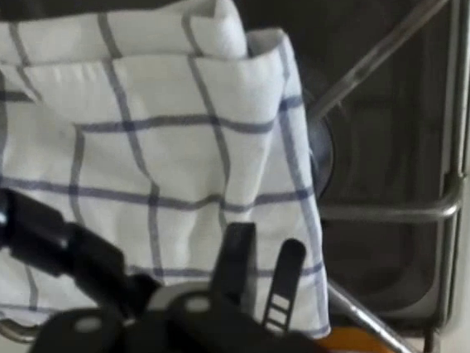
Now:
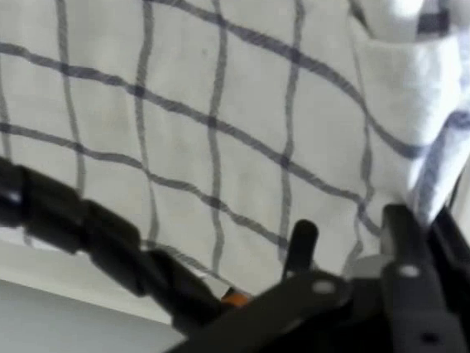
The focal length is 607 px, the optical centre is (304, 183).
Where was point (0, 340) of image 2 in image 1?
out of view
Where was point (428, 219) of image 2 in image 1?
moved
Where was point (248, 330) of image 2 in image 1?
on the gripper
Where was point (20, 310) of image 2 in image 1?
out of view
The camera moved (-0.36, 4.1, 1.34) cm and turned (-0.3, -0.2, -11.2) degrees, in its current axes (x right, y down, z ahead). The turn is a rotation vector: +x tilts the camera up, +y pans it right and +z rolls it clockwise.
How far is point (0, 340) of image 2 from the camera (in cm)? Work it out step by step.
In image 1: out of view, so can't triangulate
Estimated depth ≈ 40.9 cm
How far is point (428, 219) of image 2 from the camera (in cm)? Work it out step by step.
In image 1: it moved, so can't triangulate
Estimated depth ≈ 15.5 cm
